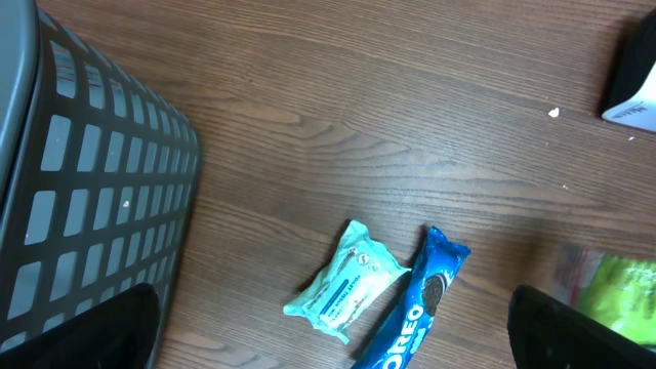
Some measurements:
Estimate the camera's range to the surface at (147,279).
About 11.6 inches

what depth is the surface at (131,233) at
About 9.9 inches

How far does the camera sit from the surface at (565,160)?
About 15.0 inches

Is it more than 6 inches from the camera to the surface at (442,253)? Reply YES or NO.
YES

